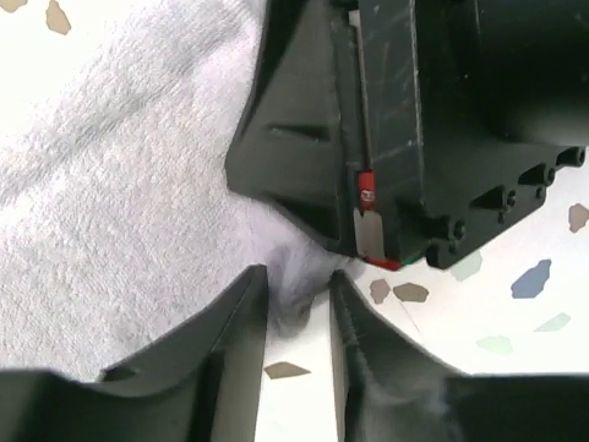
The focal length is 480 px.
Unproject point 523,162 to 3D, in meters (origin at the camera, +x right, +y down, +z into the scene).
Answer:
(0.048, -0.012, 0.098)

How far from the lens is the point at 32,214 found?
0.624ft

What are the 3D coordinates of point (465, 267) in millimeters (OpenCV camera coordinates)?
(67, 18, 184)

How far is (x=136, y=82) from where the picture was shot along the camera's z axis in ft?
0.570

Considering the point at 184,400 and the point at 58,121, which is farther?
the point at 58,121

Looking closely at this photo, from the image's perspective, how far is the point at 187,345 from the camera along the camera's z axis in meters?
0.089

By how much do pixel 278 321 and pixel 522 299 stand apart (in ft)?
0.321

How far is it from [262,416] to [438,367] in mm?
149

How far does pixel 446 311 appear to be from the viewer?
0.190 meters

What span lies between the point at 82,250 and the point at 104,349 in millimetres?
43

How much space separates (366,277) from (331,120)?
10.5 centimetres

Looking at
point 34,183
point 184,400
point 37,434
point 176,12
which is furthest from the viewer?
point 34,183

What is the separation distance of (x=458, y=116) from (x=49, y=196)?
16.3 cm

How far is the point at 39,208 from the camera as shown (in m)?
0.189

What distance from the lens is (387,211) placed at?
0.084 m

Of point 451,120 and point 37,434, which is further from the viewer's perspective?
point 451,120

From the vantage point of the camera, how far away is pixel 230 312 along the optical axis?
10.6 cm

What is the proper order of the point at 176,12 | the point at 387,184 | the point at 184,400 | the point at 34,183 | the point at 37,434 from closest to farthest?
the point at 37,434, the point at 184,400, the point at 387,184, the point at 176,12, the point at 34,183

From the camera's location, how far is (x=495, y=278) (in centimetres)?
18.4

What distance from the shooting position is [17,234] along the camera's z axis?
193mm

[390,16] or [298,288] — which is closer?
[390,16]

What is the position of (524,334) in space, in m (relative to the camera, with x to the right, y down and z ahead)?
(0.094, 0.046, 0.190)

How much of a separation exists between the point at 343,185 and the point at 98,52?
0.399 ft
